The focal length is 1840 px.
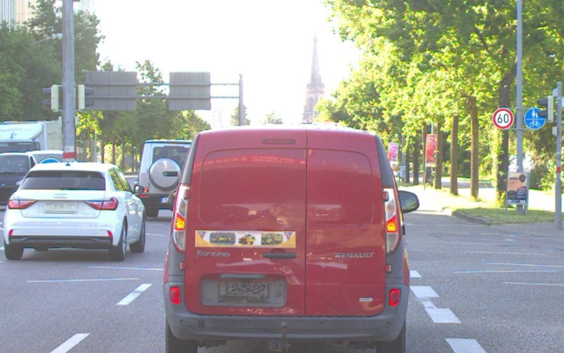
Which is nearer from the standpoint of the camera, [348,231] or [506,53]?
[348,231]

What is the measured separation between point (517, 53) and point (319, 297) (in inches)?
1734

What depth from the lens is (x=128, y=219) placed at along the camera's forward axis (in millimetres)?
25791

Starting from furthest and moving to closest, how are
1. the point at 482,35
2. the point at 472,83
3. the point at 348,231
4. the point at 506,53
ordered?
the point at 472,83 → the point at 506,53 → the point at 482,35 → the point at 348,231

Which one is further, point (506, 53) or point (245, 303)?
point (506, 53)

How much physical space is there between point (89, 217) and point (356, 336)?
13542 mm

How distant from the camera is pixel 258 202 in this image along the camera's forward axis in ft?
40.8

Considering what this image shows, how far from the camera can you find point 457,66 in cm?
6585

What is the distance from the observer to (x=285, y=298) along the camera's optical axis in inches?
489

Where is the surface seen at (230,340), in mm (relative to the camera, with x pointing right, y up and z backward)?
(-347, -1102, -12442)

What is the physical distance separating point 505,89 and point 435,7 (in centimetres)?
356

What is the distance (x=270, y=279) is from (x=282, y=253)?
209mm

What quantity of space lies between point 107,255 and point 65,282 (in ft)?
19.0

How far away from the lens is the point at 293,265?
12383 mm

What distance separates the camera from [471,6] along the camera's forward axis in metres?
53.2

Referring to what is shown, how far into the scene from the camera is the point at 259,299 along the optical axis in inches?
489

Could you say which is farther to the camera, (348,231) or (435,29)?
(435,29)

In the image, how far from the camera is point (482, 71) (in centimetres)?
6214

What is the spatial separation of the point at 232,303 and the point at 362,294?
879mm

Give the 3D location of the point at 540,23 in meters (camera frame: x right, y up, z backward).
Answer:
(7.52, 4.43, -53.64)

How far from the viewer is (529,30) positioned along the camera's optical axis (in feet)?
183

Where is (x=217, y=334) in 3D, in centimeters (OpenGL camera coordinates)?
(-44, -106, -1242)

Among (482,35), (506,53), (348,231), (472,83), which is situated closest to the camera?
(348,231)
